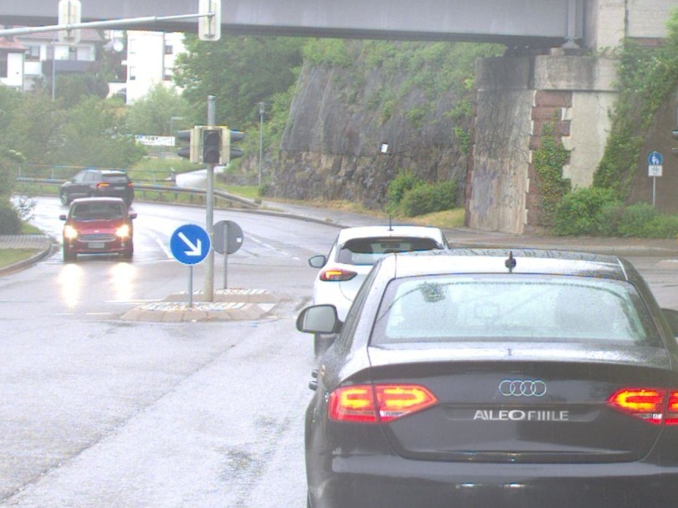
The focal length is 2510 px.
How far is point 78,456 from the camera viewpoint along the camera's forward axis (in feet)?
53.6

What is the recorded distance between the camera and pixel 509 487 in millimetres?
9681

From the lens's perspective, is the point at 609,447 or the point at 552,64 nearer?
the point at 609,447

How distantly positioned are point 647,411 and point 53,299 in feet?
87.6

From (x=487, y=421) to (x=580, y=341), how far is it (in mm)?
483

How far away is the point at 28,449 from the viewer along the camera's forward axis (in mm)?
16667

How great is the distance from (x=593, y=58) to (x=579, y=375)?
66.0m

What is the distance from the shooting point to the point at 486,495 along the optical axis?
9.55 m

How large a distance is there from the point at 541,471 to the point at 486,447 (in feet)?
0.78

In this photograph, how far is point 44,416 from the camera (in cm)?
1938

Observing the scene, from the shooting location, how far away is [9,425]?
1863 centimetres

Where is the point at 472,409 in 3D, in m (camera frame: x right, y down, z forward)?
(0.52, 0.60, 9.70)

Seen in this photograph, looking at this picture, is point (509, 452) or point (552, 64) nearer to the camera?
point (509, 452)

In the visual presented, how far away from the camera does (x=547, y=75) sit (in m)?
77.4

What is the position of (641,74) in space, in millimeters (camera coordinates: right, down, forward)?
(9119, -5377, 75371)

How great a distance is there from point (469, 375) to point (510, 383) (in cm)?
18

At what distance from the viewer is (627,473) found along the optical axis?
31.8ft

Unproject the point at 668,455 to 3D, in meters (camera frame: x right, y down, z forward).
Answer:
(1.27, 0.77, 9.64)

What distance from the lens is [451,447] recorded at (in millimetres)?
9717

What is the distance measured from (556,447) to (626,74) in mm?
66417
